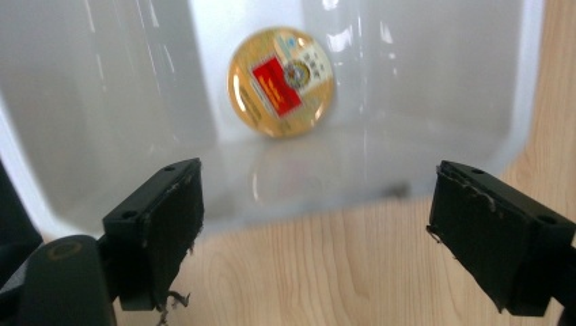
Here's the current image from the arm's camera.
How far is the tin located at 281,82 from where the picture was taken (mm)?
The camera is 187 millimeters from the tin located at 281,82.
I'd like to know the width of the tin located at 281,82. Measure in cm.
Just about 6.6 centimeters.
